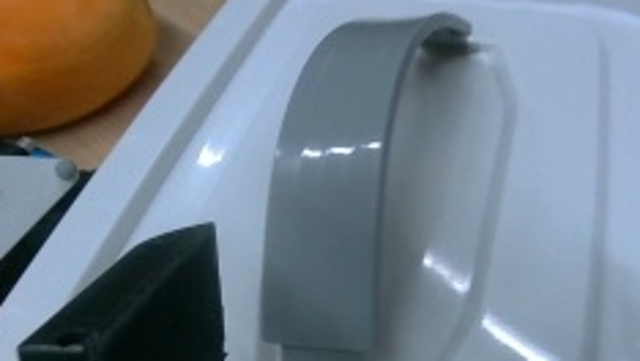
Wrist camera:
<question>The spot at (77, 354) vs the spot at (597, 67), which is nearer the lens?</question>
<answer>The spot at (77, 354).</answer>
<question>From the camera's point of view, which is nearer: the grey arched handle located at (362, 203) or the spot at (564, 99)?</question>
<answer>The grey arched handle located at (362, 203).</answer>
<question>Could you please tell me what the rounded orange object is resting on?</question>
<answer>It is resting on a light brown, wood-like surface.</answer>
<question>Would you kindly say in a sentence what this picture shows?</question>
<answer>The picture is a close-up of a grey curved handle on a shiny white plastic surface, with a rounded orange object in one corner.</answer>
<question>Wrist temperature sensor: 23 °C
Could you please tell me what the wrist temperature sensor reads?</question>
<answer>The wrist temperature sensor reads 23 °C.</answer>
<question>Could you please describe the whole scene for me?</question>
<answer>A glossy white plastic surface with a grey arched handle fills most of the view. A rounded orange object sits on a wooden surface in the upper left corner. Dark gripper parts reach in from the lower left.</answer>
